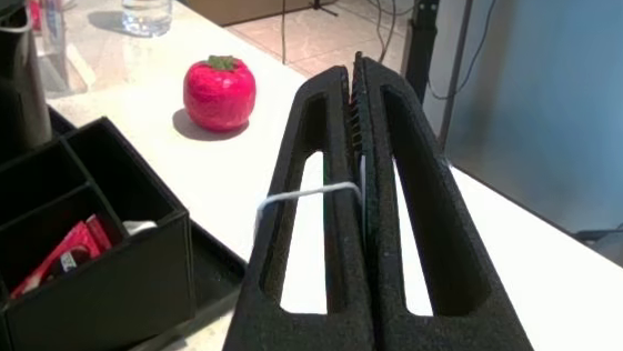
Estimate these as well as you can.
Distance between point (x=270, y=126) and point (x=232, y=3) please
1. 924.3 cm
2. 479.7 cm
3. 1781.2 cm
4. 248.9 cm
4. 248.9 cm
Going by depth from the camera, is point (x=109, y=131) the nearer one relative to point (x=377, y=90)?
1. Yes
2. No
2. No
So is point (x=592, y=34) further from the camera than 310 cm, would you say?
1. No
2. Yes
1. No
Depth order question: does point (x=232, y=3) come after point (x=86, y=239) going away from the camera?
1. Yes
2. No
1. Yes
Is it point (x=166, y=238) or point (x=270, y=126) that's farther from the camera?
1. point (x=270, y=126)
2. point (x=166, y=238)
1. point (x=270, y=126)
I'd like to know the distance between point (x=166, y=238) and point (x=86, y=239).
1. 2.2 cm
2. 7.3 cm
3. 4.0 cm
2. 7.3 cm
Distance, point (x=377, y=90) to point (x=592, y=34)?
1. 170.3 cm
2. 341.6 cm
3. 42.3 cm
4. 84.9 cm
1. 170.3 cm
